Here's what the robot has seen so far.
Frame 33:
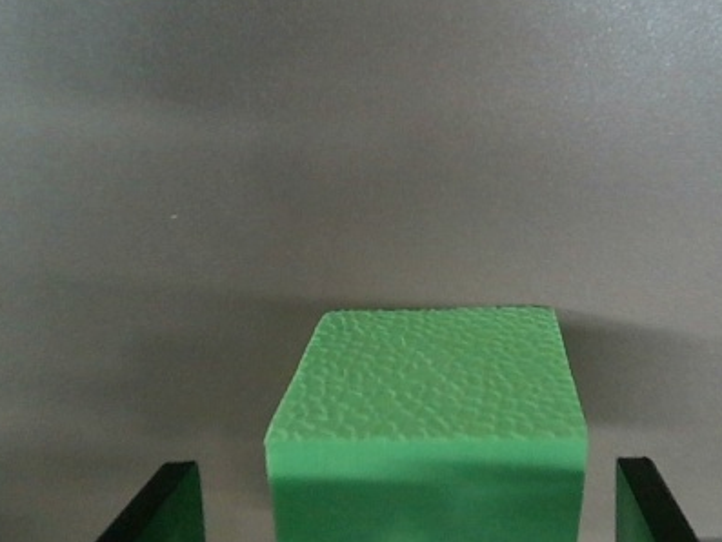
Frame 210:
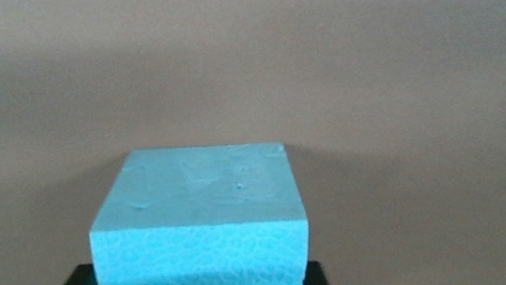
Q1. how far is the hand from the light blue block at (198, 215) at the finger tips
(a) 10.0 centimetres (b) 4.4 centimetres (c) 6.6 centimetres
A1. (b)

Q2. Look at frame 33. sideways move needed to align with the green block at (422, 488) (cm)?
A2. Right by 0.4 centimetres

